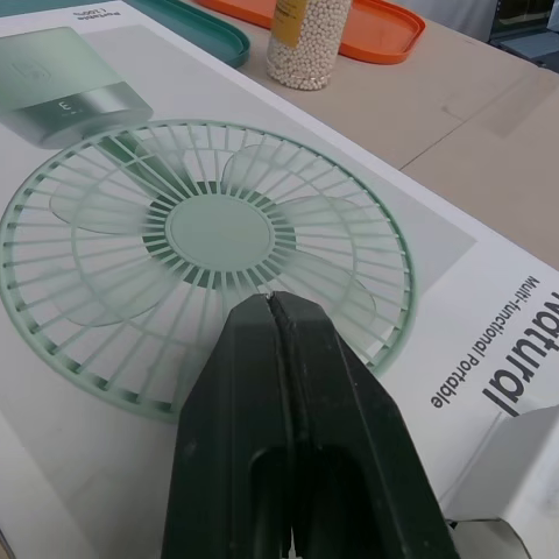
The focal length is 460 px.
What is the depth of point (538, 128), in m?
0.406
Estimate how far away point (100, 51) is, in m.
0.182
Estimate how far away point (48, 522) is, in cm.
7.6
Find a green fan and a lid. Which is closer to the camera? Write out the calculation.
Green fan: at (146, 230), depth ~ 12.4 cm
Lid: at (383, 32), depth ~ 50.2 cm
Depths: 12.4 < 50.2
Closer to the camera: green fan
